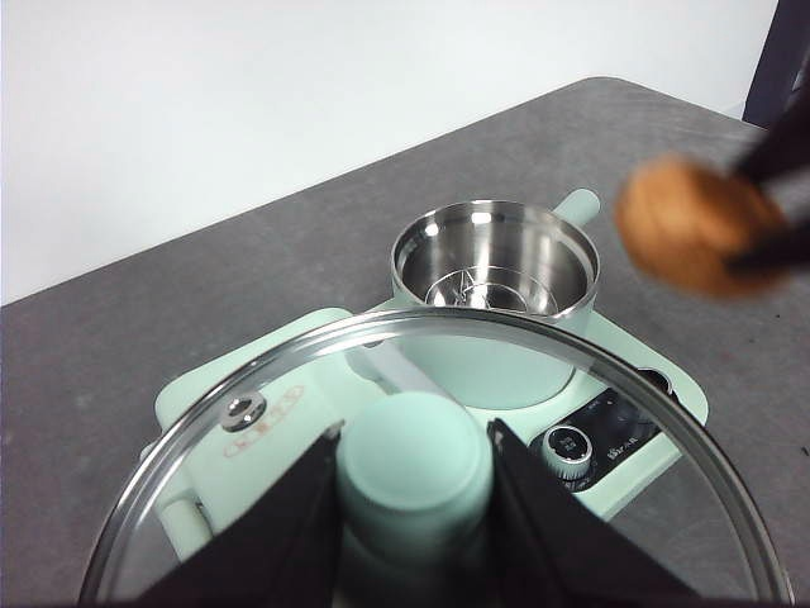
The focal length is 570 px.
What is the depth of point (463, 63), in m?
0.85
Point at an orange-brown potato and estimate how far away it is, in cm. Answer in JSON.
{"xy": [687, 218], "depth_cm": 25.2}
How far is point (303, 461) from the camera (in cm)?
10.3
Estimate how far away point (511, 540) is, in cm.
8.4
